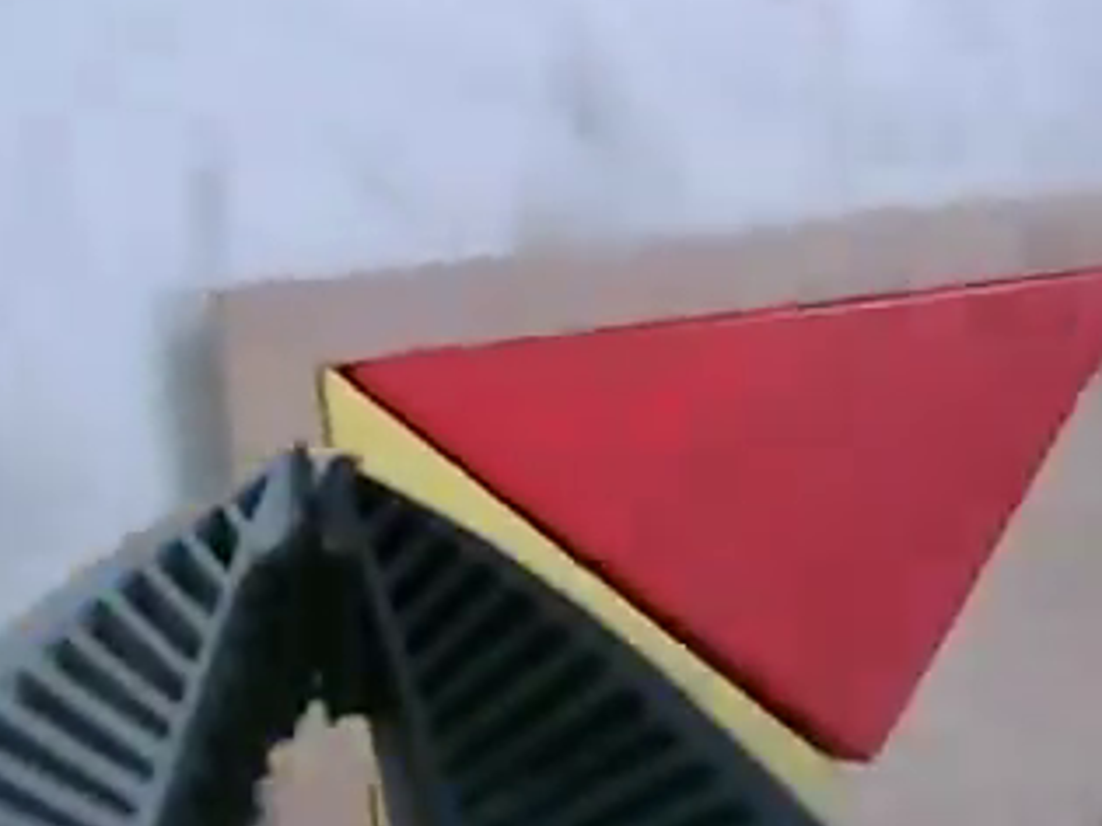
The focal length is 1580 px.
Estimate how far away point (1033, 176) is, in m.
0.189
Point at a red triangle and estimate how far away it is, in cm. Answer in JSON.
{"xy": [778, 453], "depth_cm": 16.4}
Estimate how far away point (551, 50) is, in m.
0.182
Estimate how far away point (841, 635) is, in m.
0.159
